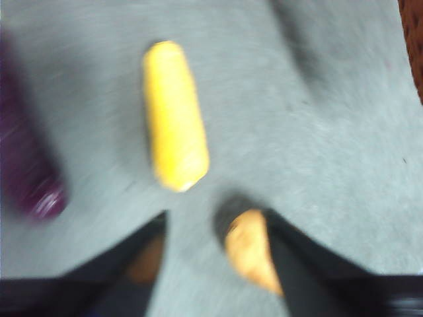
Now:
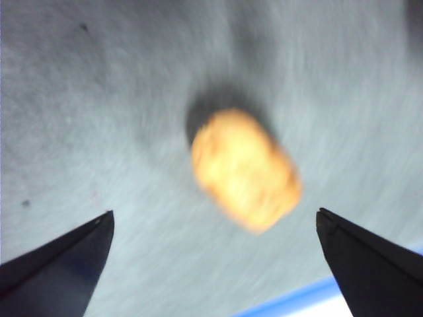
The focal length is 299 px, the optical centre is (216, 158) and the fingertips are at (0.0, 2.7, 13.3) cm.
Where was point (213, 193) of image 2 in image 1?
[254, 276]
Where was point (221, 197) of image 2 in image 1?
[261, 278]
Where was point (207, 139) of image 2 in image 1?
[237, 237]
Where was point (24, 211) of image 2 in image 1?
out of view
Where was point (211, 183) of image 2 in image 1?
[252, 268]
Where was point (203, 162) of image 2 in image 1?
[239, 254]
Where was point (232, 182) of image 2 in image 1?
[266, 263]
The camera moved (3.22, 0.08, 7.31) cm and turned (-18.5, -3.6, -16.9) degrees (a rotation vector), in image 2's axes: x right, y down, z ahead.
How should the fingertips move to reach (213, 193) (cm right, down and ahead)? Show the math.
Same point in image 1: (254, 276)
Lens distortion: small
With the camera's turn undone = (254, 276) rotated by (18.5, 3.6, 16.9) degrees = (250, 184)
Parallax in x = 250 - 213 = 37 px
Pixels from centre = 250 - 216 = 34 px
Depth = (focal length * move right - pixels from centre * move ahead) / parallax = (299 * 3.22 - 34 * 7.31) / 37 = (962.78 - 248.54) / 37 = 714.24 / 37 = 19.3 cm
Right of the camera = (x - centre x) * depth / focal length = (213 - 216) * 19.3 / 299 = -0.2 cm
Down from the camera = (y - centre y) * depth / focal length = (193 - 158) * 19.3 / 299 = 2.3 cm
From the fingertips = (right, down, depth) - fingertips = (-0.2, 2.3, 19.3) - (0.0, 2.7, 13.3) = (-0.2, -0.4, 6.0) cm
Would the fingertips close on that exact spot? no
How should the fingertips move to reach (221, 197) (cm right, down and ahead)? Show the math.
Same point in image 1: (261, 278)
Lens distortion: small
With the camera's turn undone = (261, 278) rotated by (18.5, 3.6, 16.9) degrees = (255, 187)
Parallax in x = 255 - 221 = 34 px
Pixels from centre = 255 - 216 = 39 px
Depth = (focal length * move right - pixels from centre * move ahead) / parallax = (299 * 3.22 - 39 * 7.31) / 34 = (962.78 - 285.09) / 34 = 677.69 / 34 = 19.9 cm
Right of the camera = (x - centre x) * depth / focal length = (221 - 216) * 19.9 / 299 = 0.3 cm
Down from the camera = (y - centre y) * depth / focal length = (197 - 158) * 19.9 / 299 = 2.6 cm
From the fingertips = (right, down, depth) - fingertips = (0.3, 2.6, 19.9) - (0.0, 2.7, 13.3) = (0.3, -0.1, 6.6) cm
Would the fingertips close on that exact spot? no
